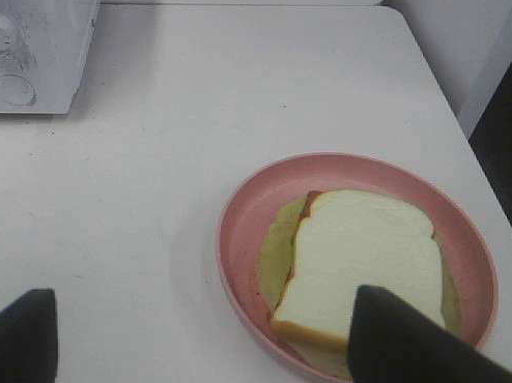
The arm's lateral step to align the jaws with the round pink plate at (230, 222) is 27 mm right.
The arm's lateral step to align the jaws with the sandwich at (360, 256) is 115 mm right.
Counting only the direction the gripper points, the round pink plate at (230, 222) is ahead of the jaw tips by 282 mm.
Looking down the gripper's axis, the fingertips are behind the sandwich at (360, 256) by 224 mm.
